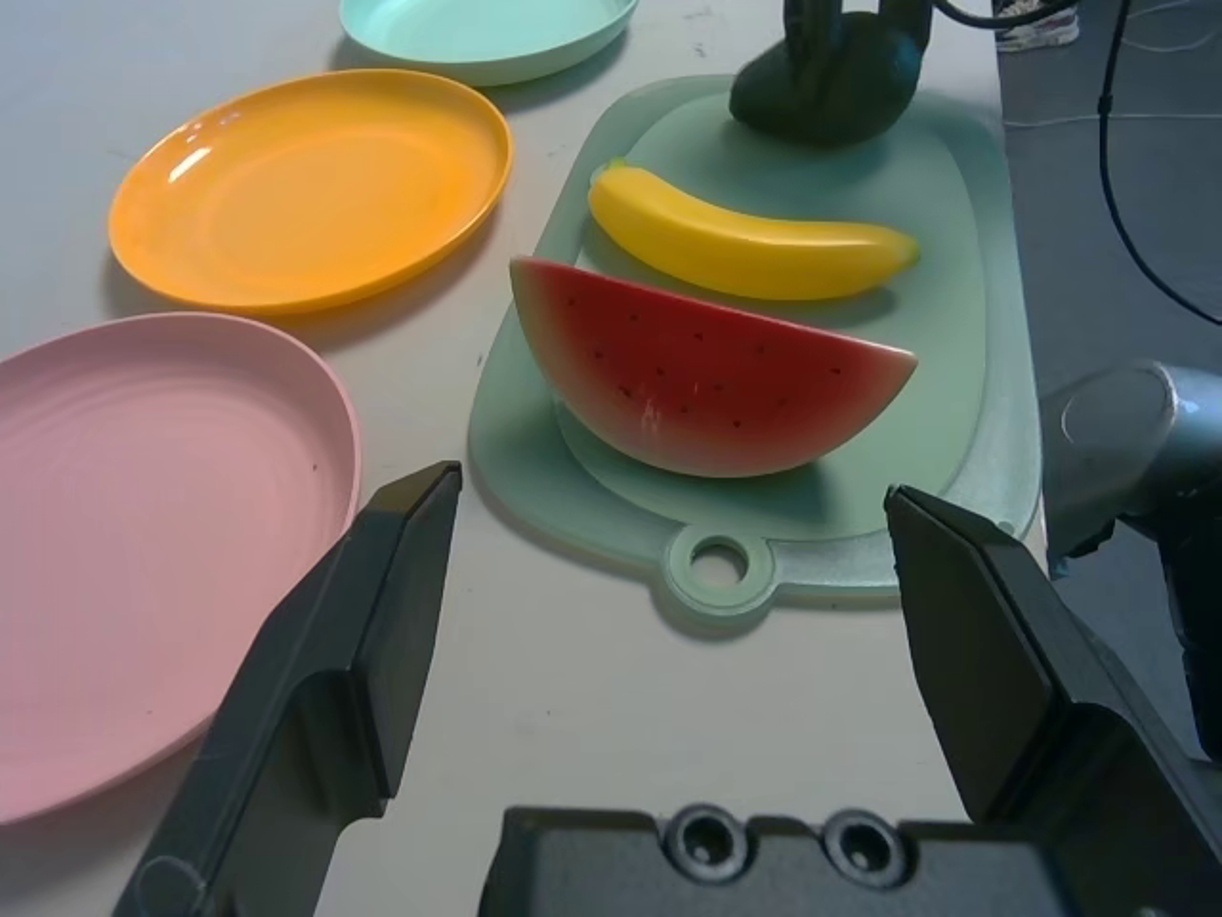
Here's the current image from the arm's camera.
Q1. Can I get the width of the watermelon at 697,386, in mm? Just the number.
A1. 54

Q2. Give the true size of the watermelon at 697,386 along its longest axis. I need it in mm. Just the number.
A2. 102

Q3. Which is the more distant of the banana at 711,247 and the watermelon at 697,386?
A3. banana

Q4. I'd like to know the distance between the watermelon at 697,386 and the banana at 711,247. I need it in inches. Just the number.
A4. 3.3

